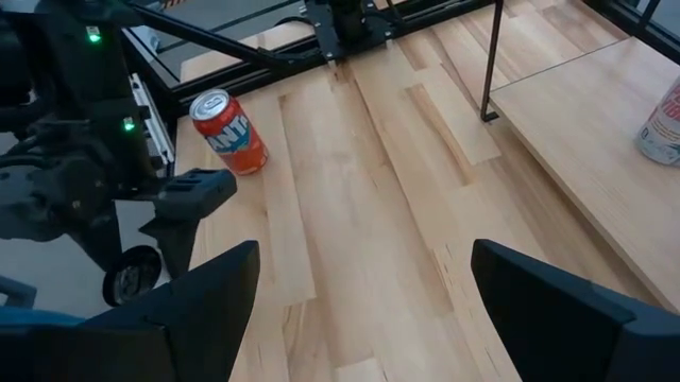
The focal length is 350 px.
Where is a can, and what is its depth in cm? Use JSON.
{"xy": [223, 123], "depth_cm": 43.7}
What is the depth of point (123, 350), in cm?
4.9
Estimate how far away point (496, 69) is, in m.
0.521
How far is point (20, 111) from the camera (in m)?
0.221
